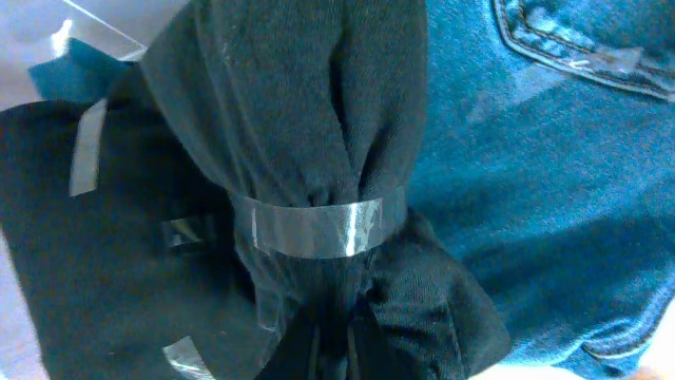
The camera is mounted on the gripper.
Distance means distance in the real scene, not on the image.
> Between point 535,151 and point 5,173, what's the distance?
roughly 25.1 cm
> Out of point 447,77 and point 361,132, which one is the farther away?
Point 447,77, it's more distant.
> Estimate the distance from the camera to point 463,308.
9.9 cm, roughly.
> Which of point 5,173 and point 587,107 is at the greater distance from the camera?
Point 5,173, by depth.
